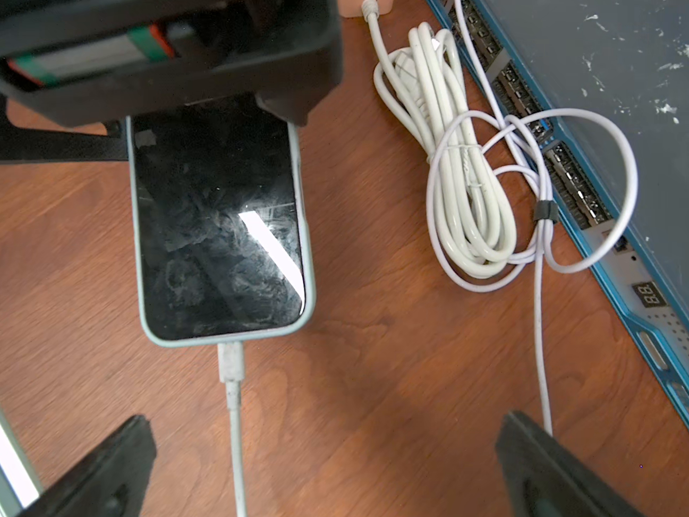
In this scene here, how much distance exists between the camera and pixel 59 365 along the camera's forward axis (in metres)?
0.211

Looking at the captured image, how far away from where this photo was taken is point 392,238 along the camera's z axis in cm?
25.5

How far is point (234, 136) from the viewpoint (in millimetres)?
147

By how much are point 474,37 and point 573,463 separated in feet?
0.944

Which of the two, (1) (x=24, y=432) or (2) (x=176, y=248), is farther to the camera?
(1) (x=24, y=432)

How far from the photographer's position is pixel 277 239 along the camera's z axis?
0.144m

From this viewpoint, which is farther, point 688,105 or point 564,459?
point 688,105

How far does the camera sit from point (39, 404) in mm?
206

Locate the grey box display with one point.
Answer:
[646,295]

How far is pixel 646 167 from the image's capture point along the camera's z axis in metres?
0.241

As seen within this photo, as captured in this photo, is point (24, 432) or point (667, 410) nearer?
point (24, 432)

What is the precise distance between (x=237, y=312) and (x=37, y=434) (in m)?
0.160

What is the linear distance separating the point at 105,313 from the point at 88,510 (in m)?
0.180

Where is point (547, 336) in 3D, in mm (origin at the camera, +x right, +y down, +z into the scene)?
(139, 49, 254)

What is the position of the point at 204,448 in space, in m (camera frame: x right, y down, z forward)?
(-0.082, 0.102, 0.212)

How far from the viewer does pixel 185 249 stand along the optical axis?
0.147 metres

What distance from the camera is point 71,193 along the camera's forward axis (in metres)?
0.232

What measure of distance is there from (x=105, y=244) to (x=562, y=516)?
258 millimetres
